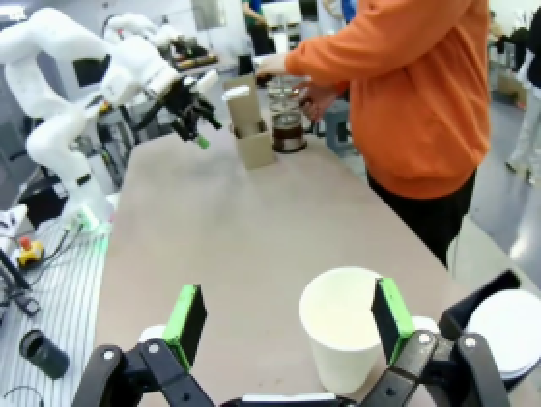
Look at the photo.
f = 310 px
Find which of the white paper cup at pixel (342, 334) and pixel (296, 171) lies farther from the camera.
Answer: pixel (296, 171)
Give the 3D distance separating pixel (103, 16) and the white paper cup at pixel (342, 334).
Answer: 6605 mm
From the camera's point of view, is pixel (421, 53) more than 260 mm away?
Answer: yes
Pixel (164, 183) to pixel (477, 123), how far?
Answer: 773 mm
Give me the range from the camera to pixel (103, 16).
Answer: 4477 mm
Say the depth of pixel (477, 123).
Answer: 494 mm
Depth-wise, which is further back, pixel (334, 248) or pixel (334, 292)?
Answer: pixel (334, 248)
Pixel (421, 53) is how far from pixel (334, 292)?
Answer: 434 mm
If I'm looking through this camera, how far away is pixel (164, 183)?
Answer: 811 mm
